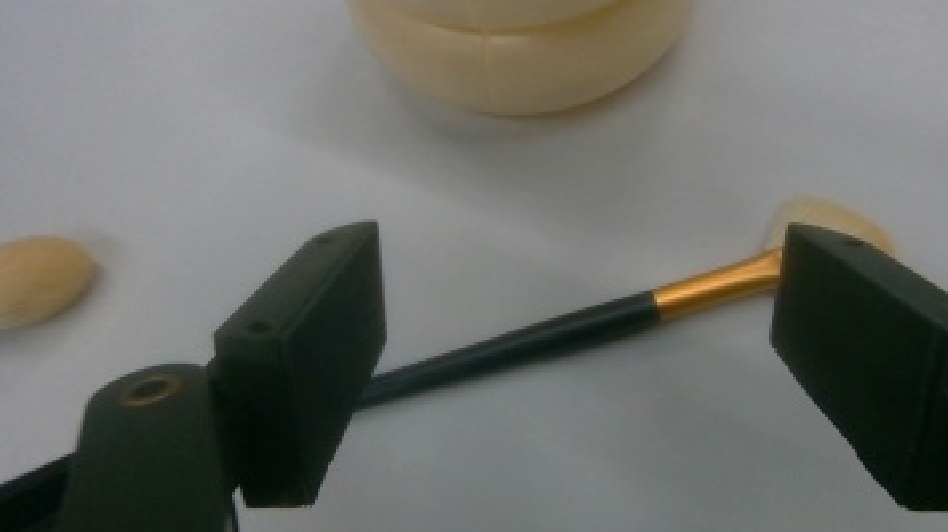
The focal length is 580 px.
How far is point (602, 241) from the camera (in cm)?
14.8
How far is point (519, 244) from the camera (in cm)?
15.0
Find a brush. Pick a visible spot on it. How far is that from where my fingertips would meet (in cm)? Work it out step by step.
Where the fingertips would meet: pixel (571, 250), depth: about 11.2 cm
Brush: pixel (28, 276), depth: about 14.4 cm
Ahead = object depth - fingertip depth = 14.4 - 11.2 = 3.2 cm
Right of the fingertips: about -13.3 cm
Down from the fingertips: about 0.9 cm
Straight-line distance = sqrt(ahead^2 + right^2 + down^2) = sqrt(3.2^2 + (-13.3)^2 + 0.9^2) = 13.7 cm
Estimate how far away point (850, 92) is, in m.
0.160
